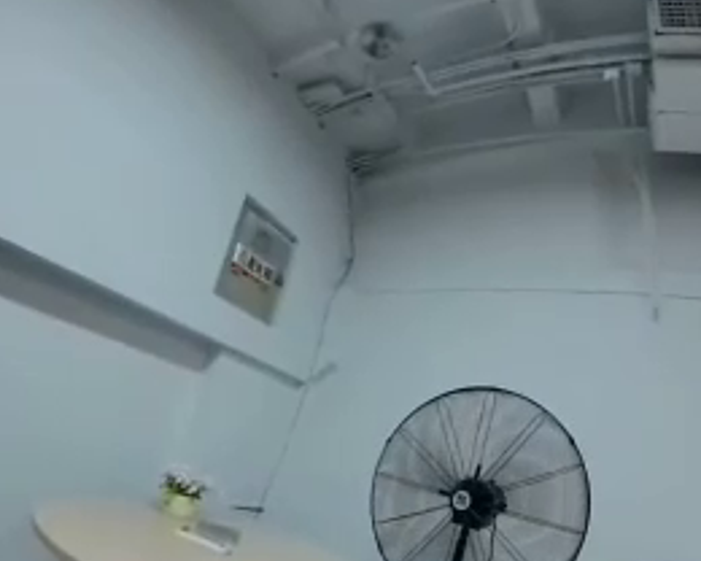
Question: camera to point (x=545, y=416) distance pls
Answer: roughly 1.22 meters

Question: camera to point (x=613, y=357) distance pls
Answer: roughly 1.80 meters

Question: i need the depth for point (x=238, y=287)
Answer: roughly 2.07 meters

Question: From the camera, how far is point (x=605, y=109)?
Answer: roughly 2.35 meters

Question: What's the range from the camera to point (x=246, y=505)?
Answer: roughly 1.99 meters

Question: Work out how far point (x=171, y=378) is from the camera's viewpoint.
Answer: roughly 1.80 meters

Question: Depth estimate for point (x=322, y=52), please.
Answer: roughly 2.18 meters

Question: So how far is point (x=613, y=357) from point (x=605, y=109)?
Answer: roughly 1.52 meters

